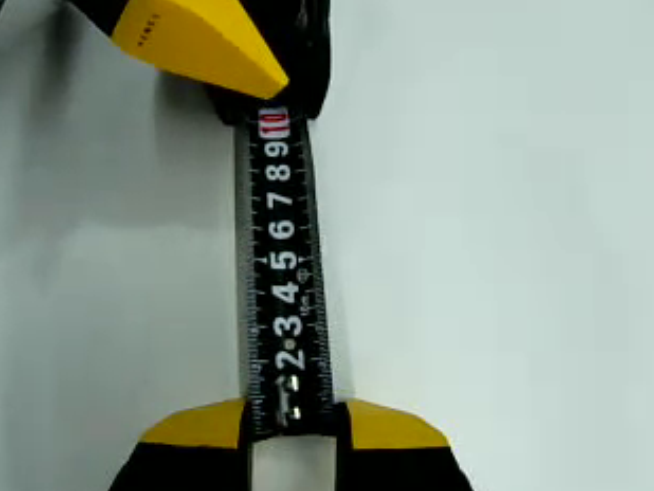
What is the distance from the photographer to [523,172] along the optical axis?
0.526 ft

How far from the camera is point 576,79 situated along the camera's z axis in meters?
0.175

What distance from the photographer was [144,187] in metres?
0.154

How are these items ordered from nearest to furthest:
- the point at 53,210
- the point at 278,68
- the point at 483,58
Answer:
the point at 278,68
the point at 53,210
the point at 483,58

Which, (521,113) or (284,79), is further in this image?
(521,113)

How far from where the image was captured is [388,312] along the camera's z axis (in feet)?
0.473

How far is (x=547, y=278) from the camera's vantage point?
14.9 cm

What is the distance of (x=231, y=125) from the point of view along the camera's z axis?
0.161 metres

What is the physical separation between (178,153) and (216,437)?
0.354 ft

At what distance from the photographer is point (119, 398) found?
0.434 feet

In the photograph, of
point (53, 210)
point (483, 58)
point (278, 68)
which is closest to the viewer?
point (278, 68)

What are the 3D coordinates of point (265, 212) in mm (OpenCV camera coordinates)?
(-17, -9, 126)

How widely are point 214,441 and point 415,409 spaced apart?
72 mm

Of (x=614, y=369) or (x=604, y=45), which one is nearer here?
(x=614, y=369)

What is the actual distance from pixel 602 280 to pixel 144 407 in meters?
0.168

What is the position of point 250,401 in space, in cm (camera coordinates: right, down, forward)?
(-1.9, 4.1, 11.2)

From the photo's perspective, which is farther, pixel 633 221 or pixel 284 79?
pixel 633 221

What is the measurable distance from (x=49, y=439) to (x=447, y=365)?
13.8 centimetres

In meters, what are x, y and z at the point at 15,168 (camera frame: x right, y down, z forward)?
(-0.131, -0.028, 0.154)

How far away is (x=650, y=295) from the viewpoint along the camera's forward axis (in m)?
0.148

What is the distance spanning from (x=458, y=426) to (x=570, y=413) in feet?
0.142

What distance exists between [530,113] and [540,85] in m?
0.018

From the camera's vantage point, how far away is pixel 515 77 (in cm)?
17.3
